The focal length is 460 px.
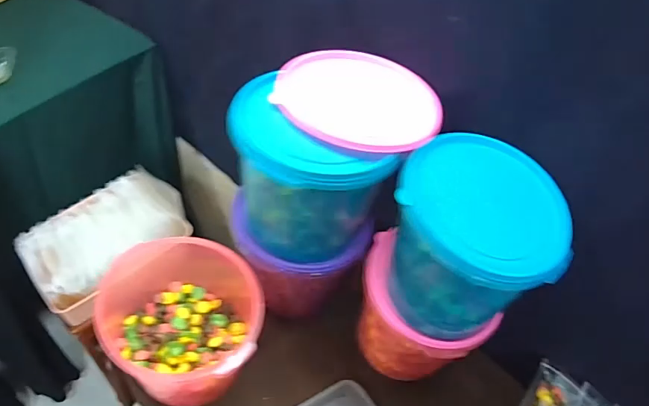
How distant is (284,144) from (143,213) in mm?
453

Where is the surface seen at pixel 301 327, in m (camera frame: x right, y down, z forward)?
(-0.034, 0.200, 0.724)

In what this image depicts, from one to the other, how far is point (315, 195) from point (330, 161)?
0.057 m

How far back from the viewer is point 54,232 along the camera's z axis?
79.6cm

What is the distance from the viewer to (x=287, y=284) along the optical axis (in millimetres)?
690

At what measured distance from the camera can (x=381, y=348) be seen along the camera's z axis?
2.142 feet

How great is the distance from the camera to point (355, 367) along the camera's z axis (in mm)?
716

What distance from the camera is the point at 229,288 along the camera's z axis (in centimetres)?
71.5

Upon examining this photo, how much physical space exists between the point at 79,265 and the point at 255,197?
1.364ft

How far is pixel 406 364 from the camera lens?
63.7 centimetres

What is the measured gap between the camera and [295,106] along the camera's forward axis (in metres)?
0.530

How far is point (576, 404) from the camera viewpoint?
583 millimetres

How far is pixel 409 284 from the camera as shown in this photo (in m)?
0.539

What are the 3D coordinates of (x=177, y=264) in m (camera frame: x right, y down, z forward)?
(-0.221, 0.094, 0.662)

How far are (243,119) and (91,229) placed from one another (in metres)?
0.474

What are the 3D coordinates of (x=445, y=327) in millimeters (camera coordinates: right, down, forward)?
(152, 148, 536)
